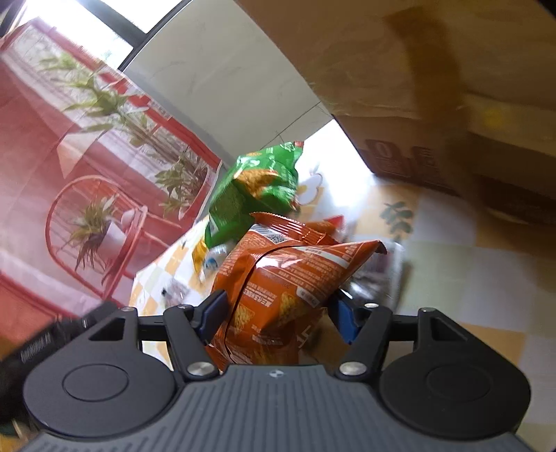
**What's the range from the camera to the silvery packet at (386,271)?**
roughly 7.2 in

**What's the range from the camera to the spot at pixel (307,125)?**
roughly 53.9 in

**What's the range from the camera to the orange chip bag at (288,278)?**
roughly 4.5 in

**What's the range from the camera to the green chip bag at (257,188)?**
roughly 9.8 in

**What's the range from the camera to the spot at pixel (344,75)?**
roughly 5.5 in

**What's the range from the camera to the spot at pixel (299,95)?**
roughly 53.9 in

